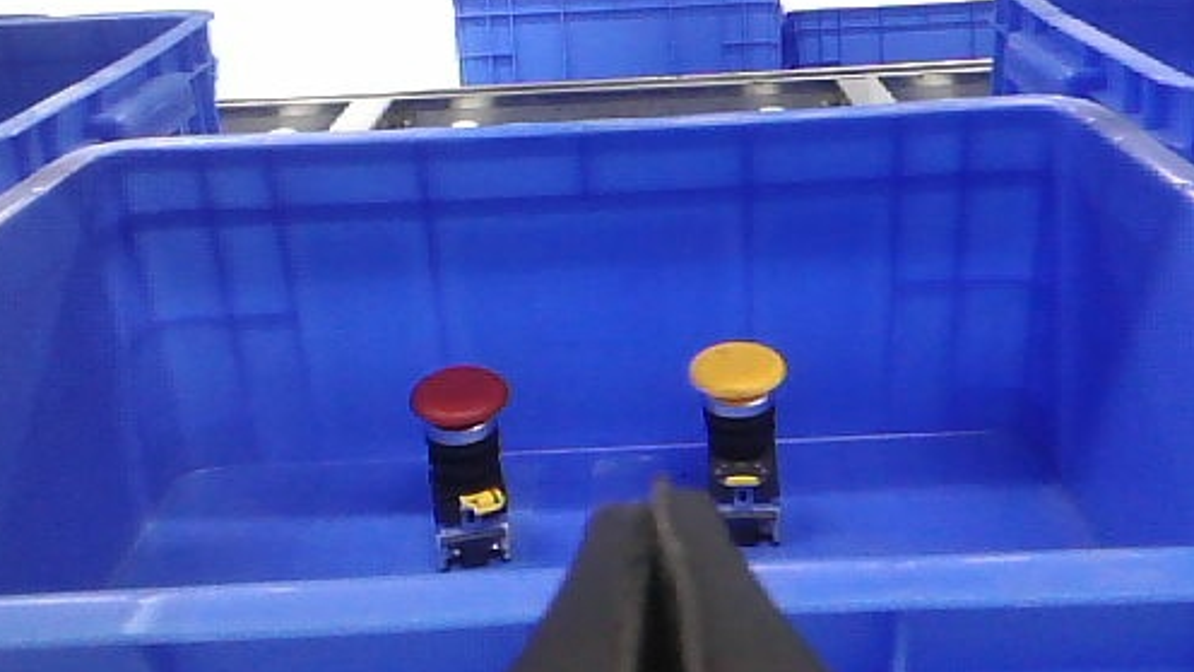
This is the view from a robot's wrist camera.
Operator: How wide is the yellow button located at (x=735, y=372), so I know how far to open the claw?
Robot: About 1.5 in across.
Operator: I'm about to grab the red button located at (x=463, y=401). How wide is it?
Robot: I'd estimate 1.5 in.
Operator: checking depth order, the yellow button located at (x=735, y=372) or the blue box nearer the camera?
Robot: The blue box is closer to the camera.
